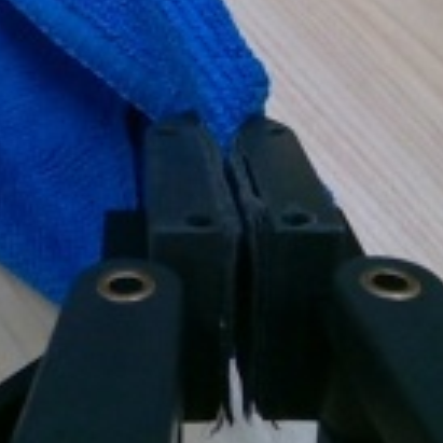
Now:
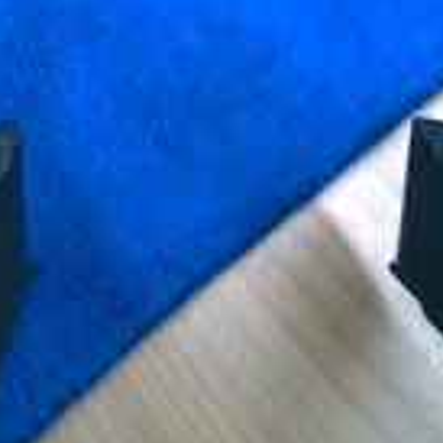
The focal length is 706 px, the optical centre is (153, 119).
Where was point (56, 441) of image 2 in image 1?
out of view
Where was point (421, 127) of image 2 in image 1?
on the gripper
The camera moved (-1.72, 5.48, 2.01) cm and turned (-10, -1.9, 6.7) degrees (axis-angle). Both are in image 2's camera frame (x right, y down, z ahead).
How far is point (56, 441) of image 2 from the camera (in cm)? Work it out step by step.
Same point in image 1: out of view, so can't triangulate
Depth ≈ 10.2 cm
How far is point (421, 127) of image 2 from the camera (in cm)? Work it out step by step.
Same point in image 1: it moves with the camera, so can't triangulate
Depth ≈ 9.2 cm
